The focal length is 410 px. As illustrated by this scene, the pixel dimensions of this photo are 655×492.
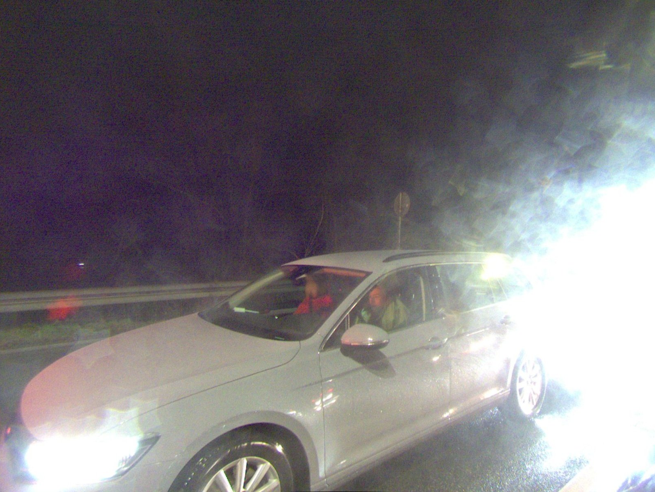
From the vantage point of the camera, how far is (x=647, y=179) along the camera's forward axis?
35.7 meters

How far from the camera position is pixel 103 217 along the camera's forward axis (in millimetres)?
13890

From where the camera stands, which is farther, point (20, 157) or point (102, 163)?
point (20, 157)

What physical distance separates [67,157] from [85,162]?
0.54 meters

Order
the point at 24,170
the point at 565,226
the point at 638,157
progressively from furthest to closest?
the point at 638,157
the point at 565,226
the point at 24,170

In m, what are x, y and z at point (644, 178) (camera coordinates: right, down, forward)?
(27.81, -5.64, 34.70)

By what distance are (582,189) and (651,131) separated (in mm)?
19225

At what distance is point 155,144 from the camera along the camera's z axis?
14265mm

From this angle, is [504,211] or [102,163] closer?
[102,163]

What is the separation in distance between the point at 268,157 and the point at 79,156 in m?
6.64

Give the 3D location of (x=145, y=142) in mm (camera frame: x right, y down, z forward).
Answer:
(-6596, -3608, 14900)

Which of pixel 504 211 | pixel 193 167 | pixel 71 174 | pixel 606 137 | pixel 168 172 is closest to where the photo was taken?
pixel 71 174

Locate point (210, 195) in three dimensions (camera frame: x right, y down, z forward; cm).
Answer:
(-516, -214, 1815)

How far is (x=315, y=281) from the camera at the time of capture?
3.45m

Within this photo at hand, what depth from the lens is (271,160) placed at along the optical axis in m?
18.6

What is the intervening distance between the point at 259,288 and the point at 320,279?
1.77 ft

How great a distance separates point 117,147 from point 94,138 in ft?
2.44

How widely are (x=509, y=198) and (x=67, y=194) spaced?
26740mm

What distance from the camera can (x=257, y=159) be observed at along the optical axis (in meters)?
16.9

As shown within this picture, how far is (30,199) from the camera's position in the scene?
215ft

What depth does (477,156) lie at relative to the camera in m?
25.7

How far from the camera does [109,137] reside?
48.3ft

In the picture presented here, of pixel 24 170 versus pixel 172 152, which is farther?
pixel 24 170
